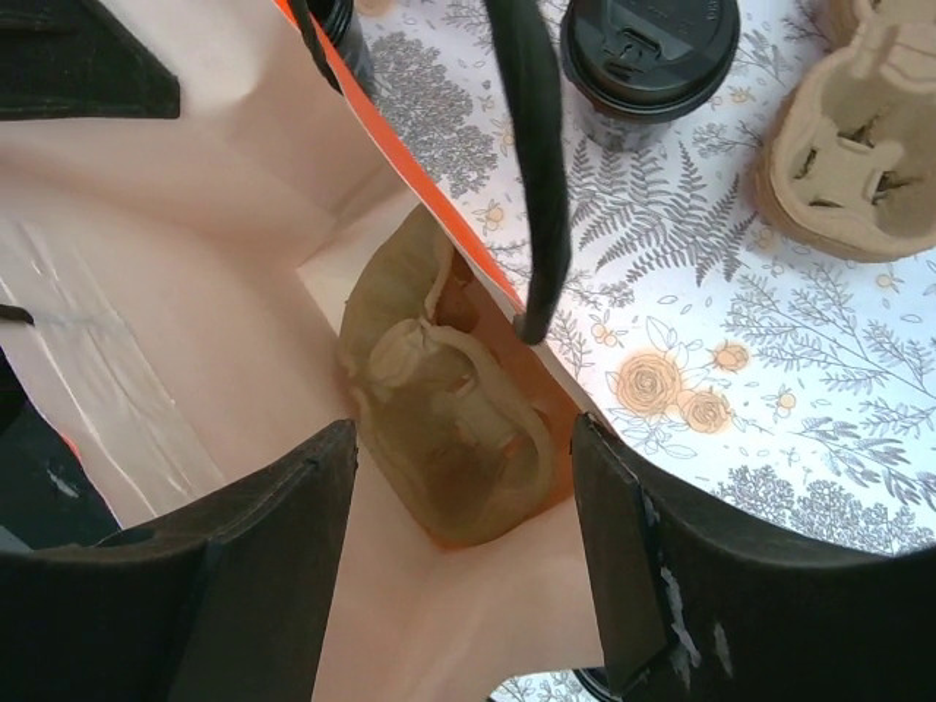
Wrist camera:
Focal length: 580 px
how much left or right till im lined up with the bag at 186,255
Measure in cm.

Left by 12.3 cm.

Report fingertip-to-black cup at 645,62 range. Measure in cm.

Approx. 23.2 cm.

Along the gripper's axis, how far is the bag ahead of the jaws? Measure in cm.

Approx. 11.5 cm.

